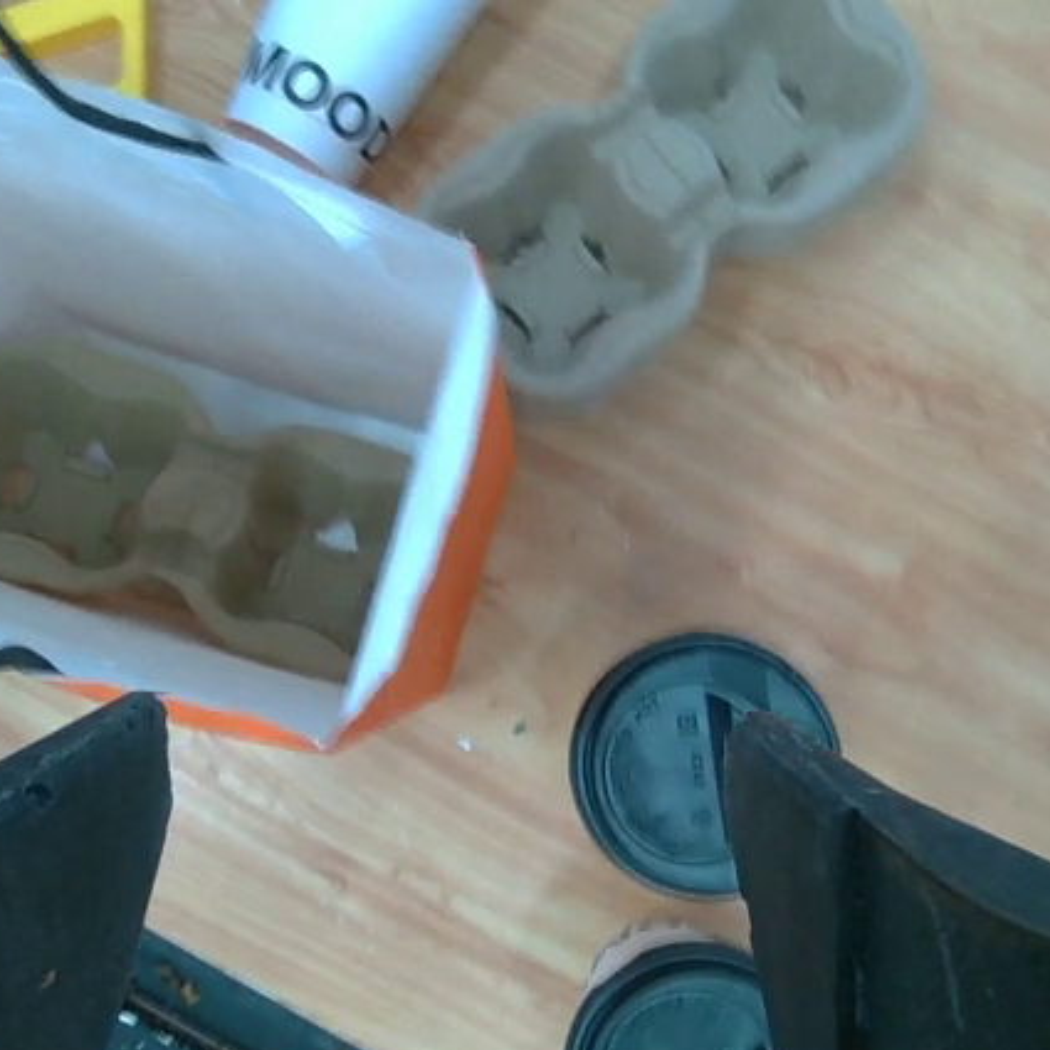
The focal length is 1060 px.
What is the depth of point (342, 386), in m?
0.446
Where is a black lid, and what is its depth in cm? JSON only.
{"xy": [683, 690], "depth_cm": 35.1}
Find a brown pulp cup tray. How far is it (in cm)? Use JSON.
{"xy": [762, 117], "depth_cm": 45.3}
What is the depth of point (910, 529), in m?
0.470
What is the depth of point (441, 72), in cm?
49.5
